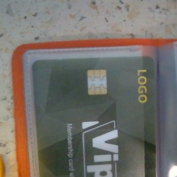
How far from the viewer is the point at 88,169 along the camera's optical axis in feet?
0.302

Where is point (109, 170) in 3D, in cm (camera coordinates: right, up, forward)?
(1.0, -4.0, 9.2)

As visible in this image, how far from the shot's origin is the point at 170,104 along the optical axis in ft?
0.298

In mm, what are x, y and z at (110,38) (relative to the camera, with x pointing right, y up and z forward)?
(11, 25, 98)

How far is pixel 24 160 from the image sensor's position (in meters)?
0.096

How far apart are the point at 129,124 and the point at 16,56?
0.211ft

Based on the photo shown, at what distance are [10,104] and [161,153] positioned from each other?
0.259 feet

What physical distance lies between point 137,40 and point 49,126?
0.062m

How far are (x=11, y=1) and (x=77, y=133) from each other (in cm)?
7.1

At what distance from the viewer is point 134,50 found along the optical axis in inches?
3.83

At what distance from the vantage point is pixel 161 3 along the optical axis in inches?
3.88

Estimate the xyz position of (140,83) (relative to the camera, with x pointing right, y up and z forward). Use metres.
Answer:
(0.025, 0.002, 0.093)

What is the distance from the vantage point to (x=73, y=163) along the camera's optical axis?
0.306 ft

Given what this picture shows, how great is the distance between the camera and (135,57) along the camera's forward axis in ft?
0.317

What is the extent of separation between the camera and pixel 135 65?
96 millimetres

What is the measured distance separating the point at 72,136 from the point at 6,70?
0.046 metres

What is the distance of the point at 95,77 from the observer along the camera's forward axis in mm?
96

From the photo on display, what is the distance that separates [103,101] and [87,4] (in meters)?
0.049
